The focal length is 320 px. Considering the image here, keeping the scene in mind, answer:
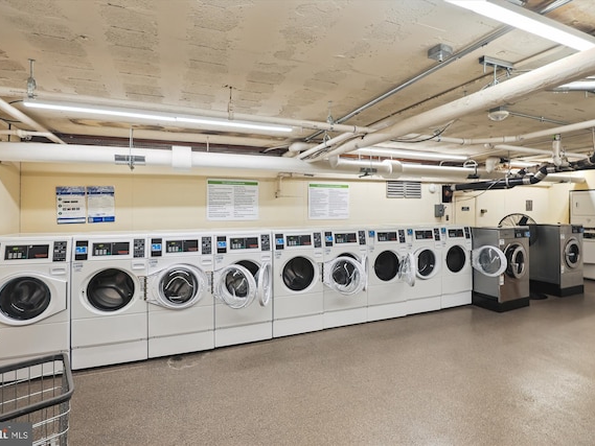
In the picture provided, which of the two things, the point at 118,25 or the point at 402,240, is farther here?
the point at 402,240

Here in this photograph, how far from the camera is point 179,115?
2.62 m

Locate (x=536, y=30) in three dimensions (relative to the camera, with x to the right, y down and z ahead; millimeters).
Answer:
(1143, -919, 1559)

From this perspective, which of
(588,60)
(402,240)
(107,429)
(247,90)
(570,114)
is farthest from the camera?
(402,240)

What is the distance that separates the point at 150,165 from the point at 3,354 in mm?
2109

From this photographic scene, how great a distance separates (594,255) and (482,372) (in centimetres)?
564

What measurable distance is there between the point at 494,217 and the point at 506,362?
4542mm

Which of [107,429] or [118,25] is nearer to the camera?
[118,25]

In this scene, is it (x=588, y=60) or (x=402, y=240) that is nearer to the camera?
(x=588, y=60)

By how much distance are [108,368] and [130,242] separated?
122 centimetres

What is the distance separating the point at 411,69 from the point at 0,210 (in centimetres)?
408

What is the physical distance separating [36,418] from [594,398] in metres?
4.20

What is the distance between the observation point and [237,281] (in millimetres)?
3621

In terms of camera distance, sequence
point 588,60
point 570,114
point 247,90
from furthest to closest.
point 570,114 → point 247,90 → point 588,60

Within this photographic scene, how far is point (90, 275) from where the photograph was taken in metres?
3.03

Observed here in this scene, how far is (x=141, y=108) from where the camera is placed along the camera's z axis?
7.65 feet

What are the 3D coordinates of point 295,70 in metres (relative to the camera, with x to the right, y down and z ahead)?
(-0.02, -1.10, 2.33)

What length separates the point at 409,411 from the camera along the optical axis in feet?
7.88

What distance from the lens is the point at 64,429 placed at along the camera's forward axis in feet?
4.14

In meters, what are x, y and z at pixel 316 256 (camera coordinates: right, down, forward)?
(0.23, 0.41, 3.95)

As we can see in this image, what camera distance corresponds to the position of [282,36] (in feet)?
6.13

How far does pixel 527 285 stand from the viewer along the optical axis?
4.97m

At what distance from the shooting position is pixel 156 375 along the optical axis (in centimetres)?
297
